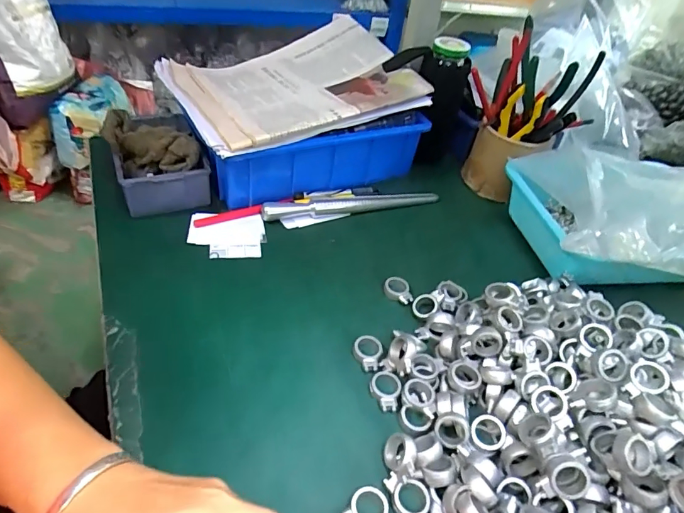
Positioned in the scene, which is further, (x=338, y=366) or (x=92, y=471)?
(x=338, y=366)

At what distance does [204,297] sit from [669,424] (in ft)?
1.29

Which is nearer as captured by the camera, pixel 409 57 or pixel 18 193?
pixel 409 57

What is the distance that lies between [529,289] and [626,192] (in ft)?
0.40

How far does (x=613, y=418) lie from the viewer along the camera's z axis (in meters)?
0.33

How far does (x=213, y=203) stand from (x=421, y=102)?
290mm

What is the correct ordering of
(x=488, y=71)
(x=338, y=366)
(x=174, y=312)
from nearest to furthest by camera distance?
(x=338, y=366) → (x=174, y=312) → (x=488, y=71)

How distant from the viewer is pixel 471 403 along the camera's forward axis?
1.221 feet

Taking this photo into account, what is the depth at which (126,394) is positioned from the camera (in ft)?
1.12

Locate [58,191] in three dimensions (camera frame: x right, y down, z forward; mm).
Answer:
(-1166, -268, 1804)

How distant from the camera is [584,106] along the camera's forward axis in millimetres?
611

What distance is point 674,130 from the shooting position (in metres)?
0.71

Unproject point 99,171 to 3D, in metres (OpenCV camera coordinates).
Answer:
(-0.306, -0.107, 0.552)

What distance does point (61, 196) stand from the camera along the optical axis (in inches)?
70.69

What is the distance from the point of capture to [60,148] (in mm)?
1696

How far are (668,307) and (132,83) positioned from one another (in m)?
2.25

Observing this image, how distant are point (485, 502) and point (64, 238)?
169.2 cm

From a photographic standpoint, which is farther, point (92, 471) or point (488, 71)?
point (488, 71)

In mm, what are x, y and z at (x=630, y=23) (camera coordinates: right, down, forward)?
(431, -347, 653)

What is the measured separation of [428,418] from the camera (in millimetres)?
347

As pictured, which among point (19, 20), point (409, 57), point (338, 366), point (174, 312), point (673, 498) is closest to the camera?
point (673, 498)

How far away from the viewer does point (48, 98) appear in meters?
1.61

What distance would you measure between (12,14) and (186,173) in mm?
1709
